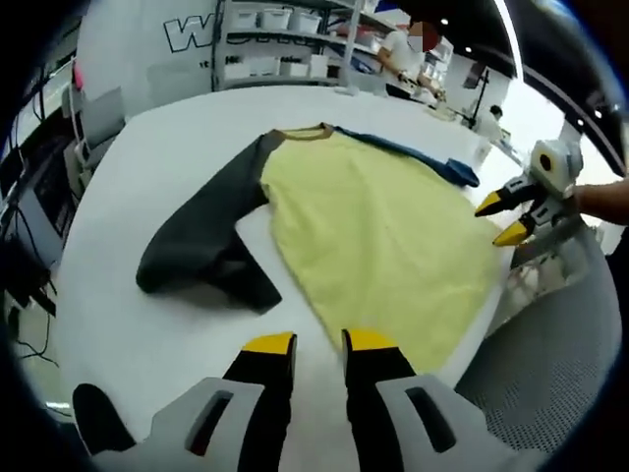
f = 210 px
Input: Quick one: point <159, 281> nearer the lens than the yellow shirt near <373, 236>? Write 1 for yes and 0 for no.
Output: 1
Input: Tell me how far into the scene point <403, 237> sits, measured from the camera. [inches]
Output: Looks like 8.9 inches.
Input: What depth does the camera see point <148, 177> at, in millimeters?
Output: Roughly 243 millimeters.
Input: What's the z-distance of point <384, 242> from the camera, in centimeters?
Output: Close to 21.6 centimeters.
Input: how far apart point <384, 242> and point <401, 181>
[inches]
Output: Looks like 6.0 inches.
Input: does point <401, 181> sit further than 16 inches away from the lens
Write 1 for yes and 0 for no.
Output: 0
